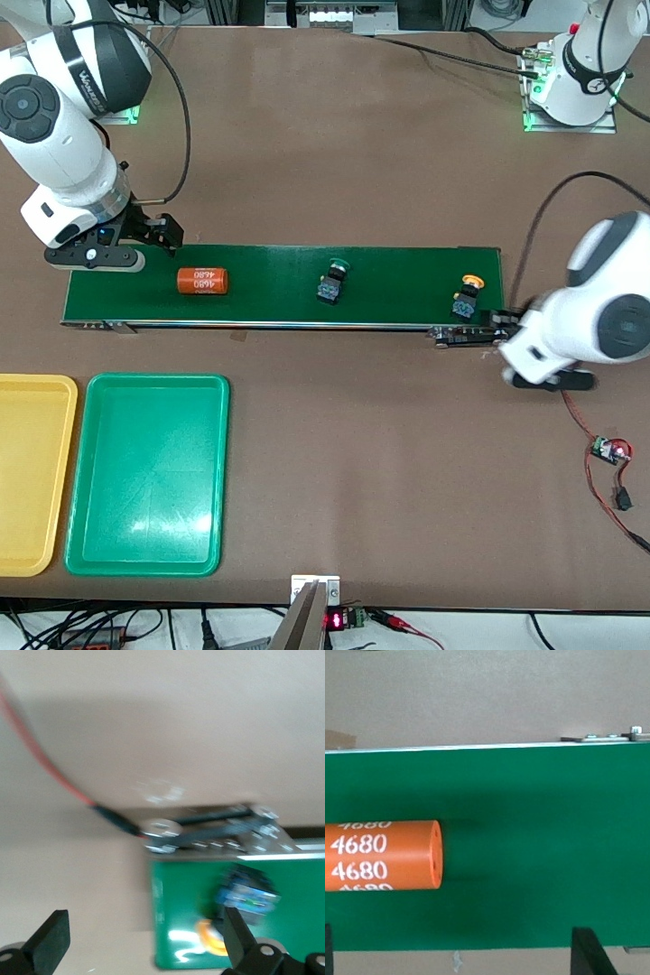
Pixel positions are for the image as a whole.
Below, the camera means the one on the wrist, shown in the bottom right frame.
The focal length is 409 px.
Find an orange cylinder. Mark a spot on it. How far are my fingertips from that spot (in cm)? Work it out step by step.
Where the fingertips would meet: pixel (455, 937), depth ~ 16.4 cm
Orange cylinder: pixel (375, 856), depth ~ 23.8 cm
Forward = object depth - fingertip depth = 23.8 - 16.4 = 7.4 cm
Right of the fingertips ~ -5.1 cm
Down from the fingertips ~ -2.0 cm
Distance = sqrt(forward**2 + right**2 + down**2) = sqrt(7.4**2 + (-5.1)**2 + (-2.0)**2) = 9.2 cm
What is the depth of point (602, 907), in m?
0.290
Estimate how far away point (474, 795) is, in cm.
28.0
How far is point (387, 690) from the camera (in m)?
0.340
